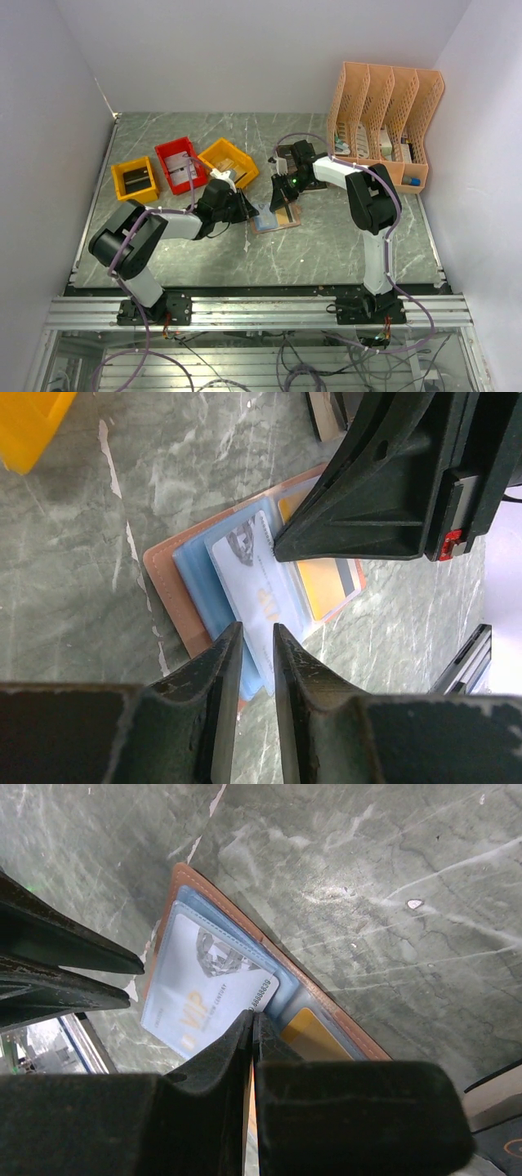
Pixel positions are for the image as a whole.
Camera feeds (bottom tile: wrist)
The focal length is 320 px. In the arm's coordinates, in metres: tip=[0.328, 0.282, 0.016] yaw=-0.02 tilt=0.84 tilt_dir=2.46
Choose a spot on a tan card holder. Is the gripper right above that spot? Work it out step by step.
Tan card holder: pixel (269, 944)
Where the gripper would land: (267, 1009)
Gap right in the picture ≈ 0.001 m
Gap up in the picture ≈ 0.033 m
Picture right, in the arm's axes = (cos(yaw), sin(yaw)) = (cos(-0.02), sin(-0.02)) = (1.000, -0.020)
Picture up, in the arm's axes = (-sin(yaw), cos(yaw)) = (0.020, 1.000)
Move = gap right * picture right + gap up * picture up = 0.001 * (1.000, -0.020) + 0.033 * (0.020, 1.000) = (0.002, 0.033) m
Target = tip + move = (0.328, 0.282) + (0.002, 0.033) = (0.330, 0.315) m
Length of the move = sqrt(0.002^2 + 0.033^2) = 0.033 m
Lined up (within 0.02 m)? 0.033 >= 0.02, so no
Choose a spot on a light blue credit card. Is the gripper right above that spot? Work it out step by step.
Light blue credit card: pixel (202, 998)
Where the gripper would land: (267, 1009)
Gap right in the picture ≈ -0.030 m
Gap up in the picture ≈ 0.001 m
Picture right, in the arm's axes = (cos(yaw), sin(yaw)) = (cos(-0.02), sin(-0.02)) = (1.000, -0.020)
Picture up, in the arm's axes = (-sin(yaw), cos(yaw)) = (0.020, 1.000)
Move = gap right * picture right + gap up * picture up = -0.030 * (1.000, -0.020) + 0.001 * (0.020, 1.000) = (-0.030, 0.002) m
Target = tip + move = (0.328, 0.282) + (-0.030, 0.002) = (0.298, 0.284) m
Length of the move = sqrt((-0.030)^2 + 0.002^2) = 0.030 m
Lined up (within 0.02 m)? 0.030 >= 0.02, so no
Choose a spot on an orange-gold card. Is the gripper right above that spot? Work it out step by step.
Orange-gold card: pixel (307, 1028)
Where the gripper would land: (267, 1009)
Gap right in the picture ≈ 0.026 m
Gap up in the picture ≈ 0.004 m
Picture right, in the arm's axes = (cos(yaw), sin(yaw)) = (cos(-0.02), sin(-0.02)) = (1.000, -0.020)
Picture up, in the arm's axes = (-sin(yaw), cos(yaw)) = (0.020, 1.000)
Move = gap right * picture right + gap up * picture up = 0.026 * (1.000, -0.020) + 0.004 * (0.020, 1.000) = (0.026, 0.003) m
Target = tip + move = (0.328, 0.282) + (0.026, 0.003) = (0.354, 0.285) m
Length of the move = sqrt(0.026^2 + 0.003^2) = 0.026 m
Lined up (within 0.02 m)? 0.026 >= 0.02, so no
